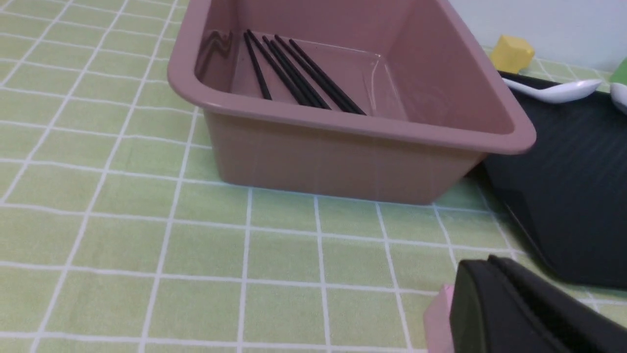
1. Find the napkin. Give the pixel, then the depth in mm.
I'd need a view that shows the napkin, and this one doesn't.
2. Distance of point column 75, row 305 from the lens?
227 mm
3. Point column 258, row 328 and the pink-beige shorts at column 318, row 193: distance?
I can't see the pink-beige shorts here.
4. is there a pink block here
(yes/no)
yes
